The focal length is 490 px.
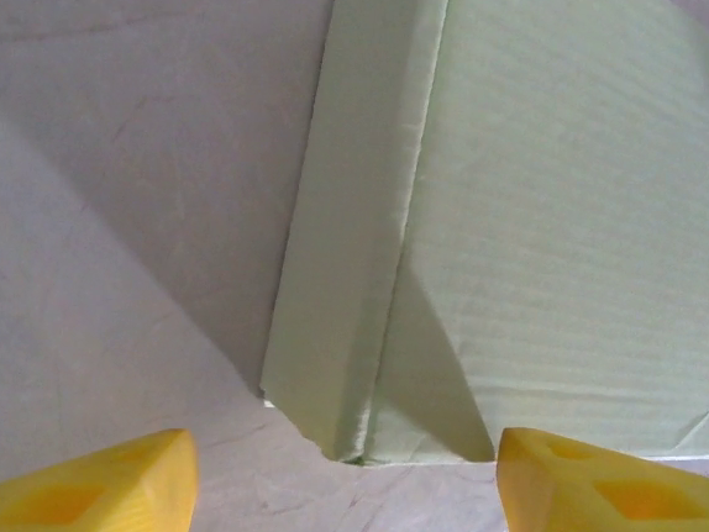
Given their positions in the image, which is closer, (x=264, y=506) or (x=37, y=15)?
(x=37, y=15)

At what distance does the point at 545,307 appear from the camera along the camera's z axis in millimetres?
102

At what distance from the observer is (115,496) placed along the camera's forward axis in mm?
64

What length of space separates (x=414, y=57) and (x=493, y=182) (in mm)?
27

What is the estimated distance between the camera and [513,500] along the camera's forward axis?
0.087 metres

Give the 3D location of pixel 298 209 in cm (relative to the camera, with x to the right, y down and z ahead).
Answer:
(-1.3, -1.3, 10.9)

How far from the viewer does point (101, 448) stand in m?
0.096

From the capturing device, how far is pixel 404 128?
83 mm

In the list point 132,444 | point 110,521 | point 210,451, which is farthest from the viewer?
point 210,451

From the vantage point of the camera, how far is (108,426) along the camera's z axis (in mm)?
96

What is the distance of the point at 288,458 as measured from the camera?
11.6cm

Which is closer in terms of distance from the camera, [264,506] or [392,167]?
[392,167]

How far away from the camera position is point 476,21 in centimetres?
8.8

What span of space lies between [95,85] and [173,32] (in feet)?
0.062

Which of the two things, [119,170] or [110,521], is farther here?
[119,170]

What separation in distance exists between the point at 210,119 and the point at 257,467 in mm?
79

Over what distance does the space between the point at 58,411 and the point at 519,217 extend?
98 millimetres

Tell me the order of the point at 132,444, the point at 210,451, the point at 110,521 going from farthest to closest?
the point at 210,451, the point at 132,444, the point at 110,521

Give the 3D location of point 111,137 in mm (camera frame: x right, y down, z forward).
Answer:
(-47, -25, 93)

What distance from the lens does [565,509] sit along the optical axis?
68 mm

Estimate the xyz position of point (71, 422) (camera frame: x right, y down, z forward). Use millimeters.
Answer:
(-56, 31, 93)

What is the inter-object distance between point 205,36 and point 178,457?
8.3 cm

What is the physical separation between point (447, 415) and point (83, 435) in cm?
7.2
